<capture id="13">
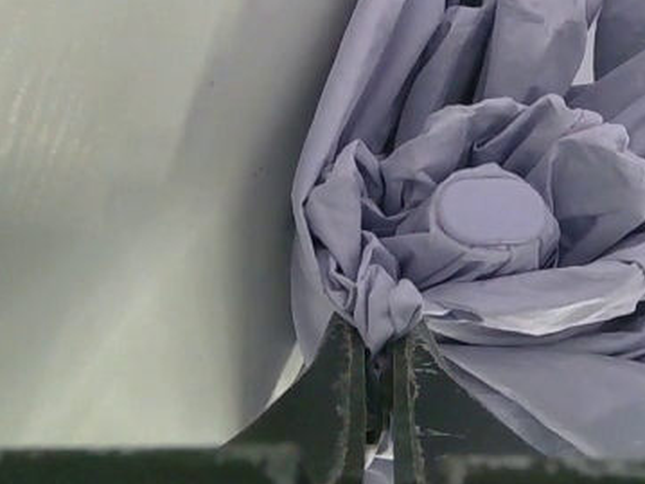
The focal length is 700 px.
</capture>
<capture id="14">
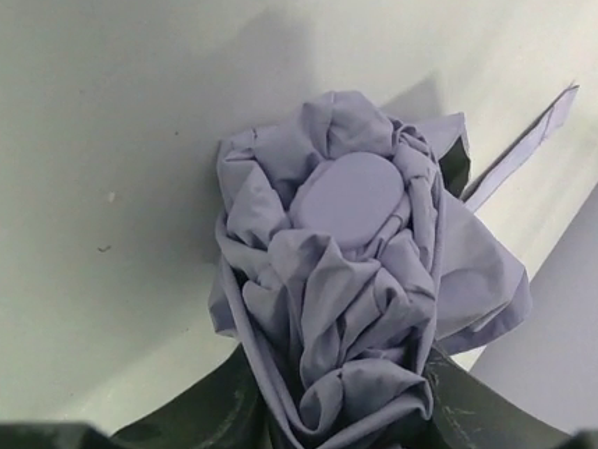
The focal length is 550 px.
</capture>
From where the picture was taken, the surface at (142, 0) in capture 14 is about 8 centimeters away.
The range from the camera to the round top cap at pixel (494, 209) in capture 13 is 16 centimeters.
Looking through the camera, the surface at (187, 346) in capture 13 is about 15 centimeters away.
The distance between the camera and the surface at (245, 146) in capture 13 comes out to 14 centimeters.
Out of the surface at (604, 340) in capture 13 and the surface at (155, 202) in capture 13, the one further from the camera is the surface at (604, 340) in capture 13.
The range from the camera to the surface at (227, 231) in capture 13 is 15 centimeters.
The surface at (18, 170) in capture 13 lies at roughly 9 centimeters from the camera.
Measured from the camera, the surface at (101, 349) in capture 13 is 12 centimeters away.
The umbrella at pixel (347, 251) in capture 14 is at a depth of 10 centimeters.
